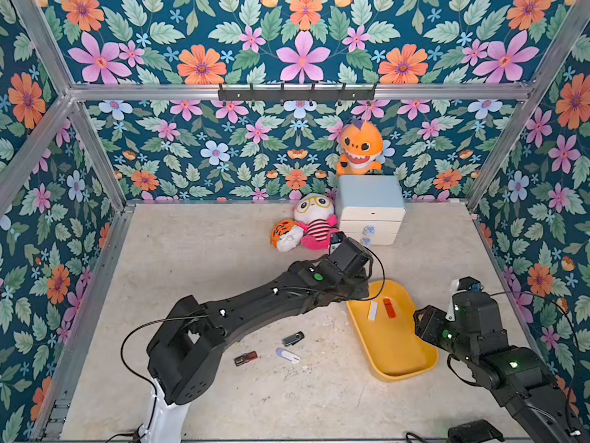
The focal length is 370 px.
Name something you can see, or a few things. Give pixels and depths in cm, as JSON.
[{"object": "black silver usb flash drive", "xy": [291, 340], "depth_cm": 92.1}, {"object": "white blue usb flash drive", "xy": [284, 354], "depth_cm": 89.7}, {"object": "dark red usb flash drive", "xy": [244, 359], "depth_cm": 89.1}, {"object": "black hook rail", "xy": [224, 95], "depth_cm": 93.9}, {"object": "orange shark plush toy", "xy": [361, 146], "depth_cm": 98.5}]
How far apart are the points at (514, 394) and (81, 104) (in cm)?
112.6
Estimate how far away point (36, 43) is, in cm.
83.9
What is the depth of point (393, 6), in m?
0.808
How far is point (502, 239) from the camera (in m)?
1.116
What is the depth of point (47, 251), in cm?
90.9
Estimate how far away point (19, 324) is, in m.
0.814
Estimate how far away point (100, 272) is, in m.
1.107
